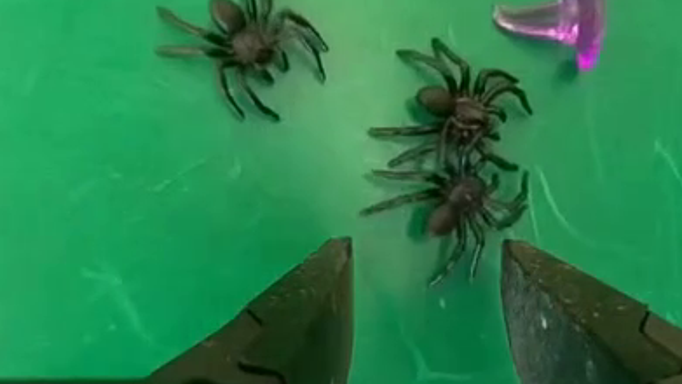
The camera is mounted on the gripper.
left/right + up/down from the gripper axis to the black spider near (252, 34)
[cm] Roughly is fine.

left: 4cm, up: 4cm

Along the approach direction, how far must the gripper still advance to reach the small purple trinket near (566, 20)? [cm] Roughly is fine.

4cm

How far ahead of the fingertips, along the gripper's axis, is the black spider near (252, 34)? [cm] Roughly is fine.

2cm

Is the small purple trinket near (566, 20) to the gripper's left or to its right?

right

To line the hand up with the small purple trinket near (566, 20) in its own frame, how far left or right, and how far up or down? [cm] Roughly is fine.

right: 3cm, up: 4cm

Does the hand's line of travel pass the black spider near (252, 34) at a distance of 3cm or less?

no

